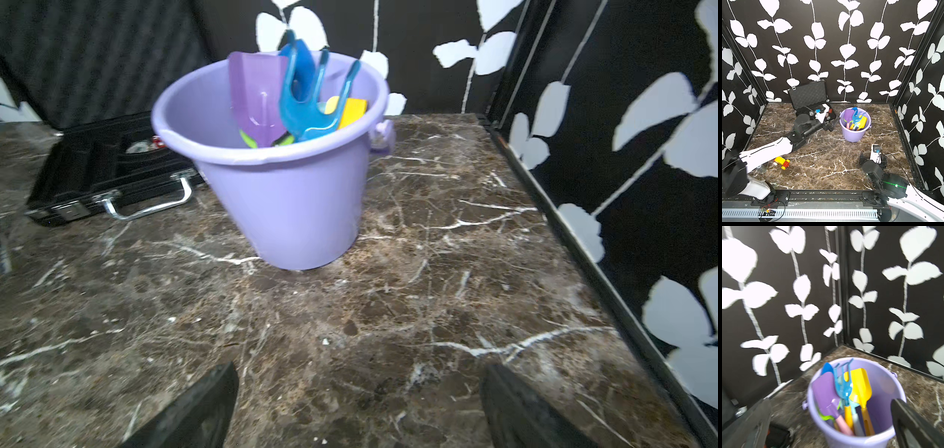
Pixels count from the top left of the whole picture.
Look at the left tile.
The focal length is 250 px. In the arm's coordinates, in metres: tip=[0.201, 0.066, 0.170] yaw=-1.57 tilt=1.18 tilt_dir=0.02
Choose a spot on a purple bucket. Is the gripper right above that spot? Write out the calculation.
Purple bucket: pixel (295, 202)
Going straight down, the gripper lands at: (363, 426)
Offset right in the picture ~ -0.057 m
Offset up in the picture ~ 0.138 m
Picture right, in the arm's axes = (cos(yaw), sin(yaw)) = (cos(-1.57), sin(-1.57)) = (0.001, -1.000)
Picture up, in the arm's axes = (-sin(yaw), cos(yaw)) = (1.000, 0.001)
Move = offset right * picture right + offset up * picture up = -0.057 * (0.001, -1.000) + 0.138 * (1.000, 0.001) = (0.138, 0.057) m
Goal = tip + move = (0.201, 0.066) + (0.138, 0.057) = (0.339, 0.123) m
Length of the move = sqrt(0.138**2 + 0.057**2) = 0.149 m
Lined up (within 0.02 m)? 0.149 >= 0.02, so no
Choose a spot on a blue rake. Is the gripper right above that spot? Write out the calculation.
Blue rake: pixel (302, 100)
Going straight down, the gripper lands at: (363, 426)
Offset right in the picture ~ -0.069 m
Offset up in the picture ~ 0.287 m
Picture right, in the arm's axes = (cos(yaw), sin(yaw)) = (cos(-1.57), sin(-1.57)) = (0.001, -1.000)
Picture up, in the arm's axes = (-sin(yaw), cos(yaw)) = (1.000, 0.001)
Move = offset right * picture right + offset up * picture up = -0.069 * (0.001, -1.000) + 0.287 * (1.000, 0.001) = (0.287, 0.069) m
Goal = tip + move = (0.201, 0.066) + (0.287, 0.069) = (0.488, 0.135) m
Length of the move = sqrt(0.287**2 + 0.069**2) = 0.295 m
Lined up (within 0.02 m)? 0.295 >= 0.02, so no
